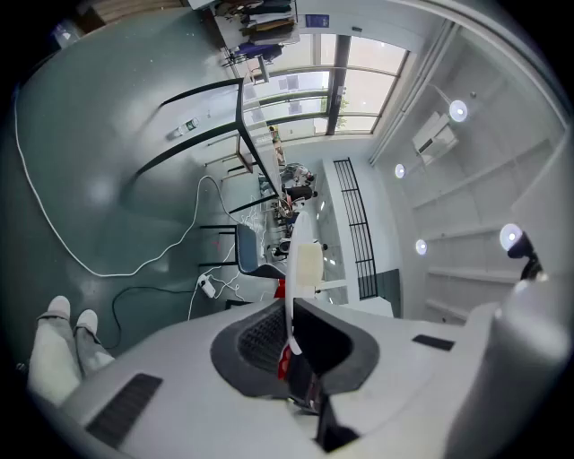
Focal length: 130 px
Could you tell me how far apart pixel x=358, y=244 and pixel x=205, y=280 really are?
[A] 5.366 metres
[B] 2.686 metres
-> A
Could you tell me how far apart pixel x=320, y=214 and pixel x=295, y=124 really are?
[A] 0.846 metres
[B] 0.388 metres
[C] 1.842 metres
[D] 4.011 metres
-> D
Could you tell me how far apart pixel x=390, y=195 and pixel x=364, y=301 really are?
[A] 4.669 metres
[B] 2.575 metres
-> A
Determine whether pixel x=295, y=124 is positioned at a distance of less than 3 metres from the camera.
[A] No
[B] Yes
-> A
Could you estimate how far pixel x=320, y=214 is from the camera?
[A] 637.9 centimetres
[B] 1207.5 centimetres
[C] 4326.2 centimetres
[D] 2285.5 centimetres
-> A
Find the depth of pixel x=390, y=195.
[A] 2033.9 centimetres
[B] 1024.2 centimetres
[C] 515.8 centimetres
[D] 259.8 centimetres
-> C
